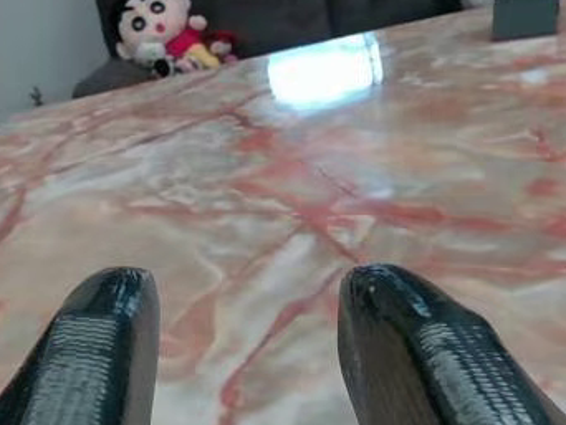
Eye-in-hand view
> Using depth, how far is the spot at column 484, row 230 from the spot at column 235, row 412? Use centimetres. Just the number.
18.5
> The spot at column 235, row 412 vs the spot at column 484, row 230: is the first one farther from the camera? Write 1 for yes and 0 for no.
0
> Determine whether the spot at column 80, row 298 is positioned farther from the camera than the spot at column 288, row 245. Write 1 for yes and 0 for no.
0
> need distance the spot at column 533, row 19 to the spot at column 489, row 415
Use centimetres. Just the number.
79.4
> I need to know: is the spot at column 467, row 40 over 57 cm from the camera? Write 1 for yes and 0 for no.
1
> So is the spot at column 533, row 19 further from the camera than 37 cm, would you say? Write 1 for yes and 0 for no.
1
